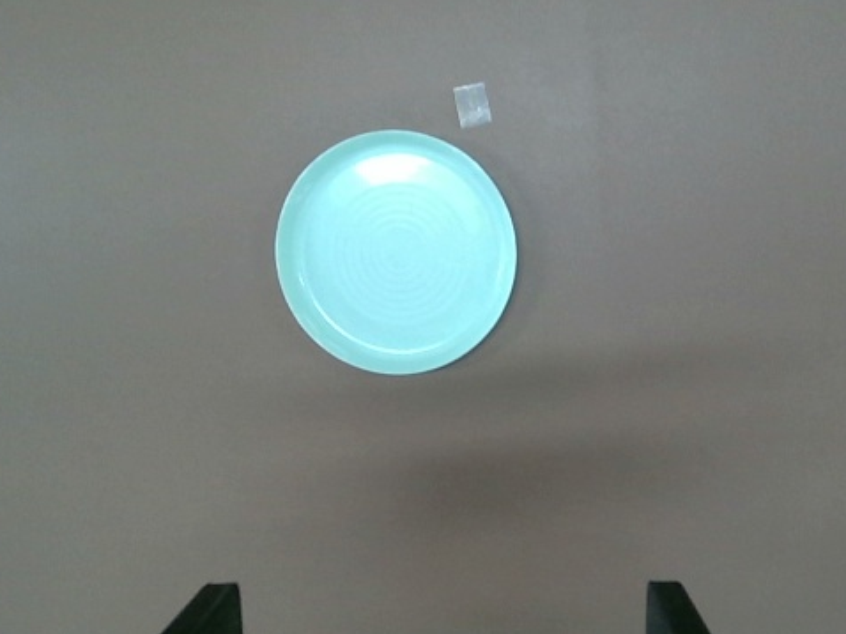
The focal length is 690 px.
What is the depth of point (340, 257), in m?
0.526
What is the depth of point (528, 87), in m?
0.503
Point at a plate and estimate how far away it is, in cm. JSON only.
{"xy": [395, 238], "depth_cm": 52.2}
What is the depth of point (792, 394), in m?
0.536
